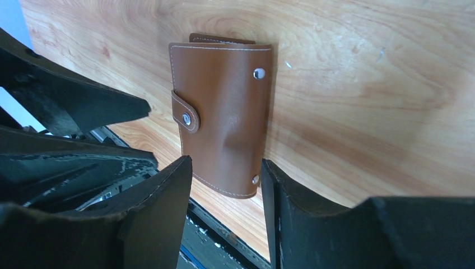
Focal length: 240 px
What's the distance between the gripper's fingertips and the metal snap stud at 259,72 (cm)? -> 5.7
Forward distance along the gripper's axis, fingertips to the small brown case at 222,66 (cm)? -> 4.0
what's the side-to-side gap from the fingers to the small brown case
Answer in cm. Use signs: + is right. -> -0.2
